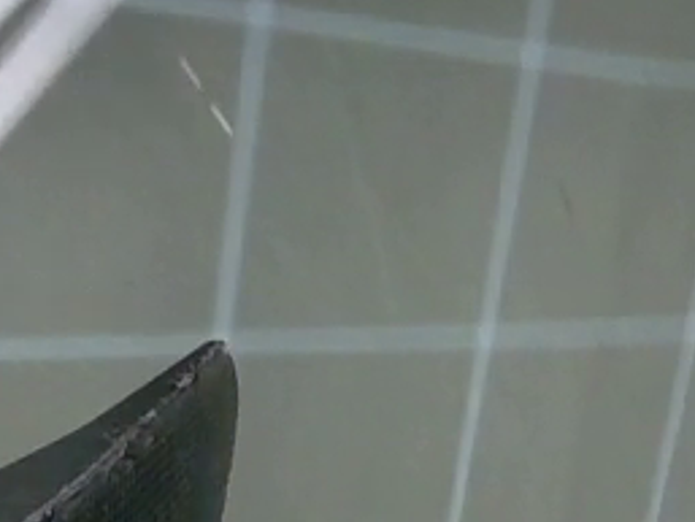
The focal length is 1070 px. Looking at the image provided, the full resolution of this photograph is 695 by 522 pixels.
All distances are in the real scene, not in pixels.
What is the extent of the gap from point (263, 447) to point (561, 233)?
0.138m

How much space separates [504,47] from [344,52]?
0.204ft

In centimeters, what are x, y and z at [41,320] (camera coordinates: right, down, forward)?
(-9.1, 1.8, 33.7)

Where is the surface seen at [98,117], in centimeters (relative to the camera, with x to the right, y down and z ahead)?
(-7.2, -4.3, 32.7)

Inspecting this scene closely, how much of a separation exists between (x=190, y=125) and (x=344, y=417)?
122 mm

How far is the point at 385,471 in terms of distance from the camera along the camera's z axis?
0.405 metres

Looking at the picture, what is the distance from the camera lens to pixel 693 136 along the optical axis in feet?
1.391

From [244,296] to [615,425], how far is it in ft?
0.598

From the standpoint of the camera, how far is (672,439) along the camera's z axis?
46.6cm

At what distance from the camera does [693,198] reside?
43.3cm

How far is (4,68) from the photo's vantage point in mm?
312

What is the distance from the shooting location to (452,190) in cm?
38.4

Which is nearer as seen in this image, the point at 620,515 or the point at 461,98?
the point at 461,98

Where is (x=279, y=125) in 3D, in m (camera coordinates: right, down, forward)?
(-0.021, -0.044, 0.350)

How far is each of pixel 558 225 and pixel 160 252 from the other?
15.3 cm

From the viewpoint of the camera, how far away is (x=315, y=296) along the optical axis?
373 millimetres

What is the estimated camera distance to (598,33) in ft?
1.284

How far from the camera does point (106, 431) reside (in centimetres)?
11.5
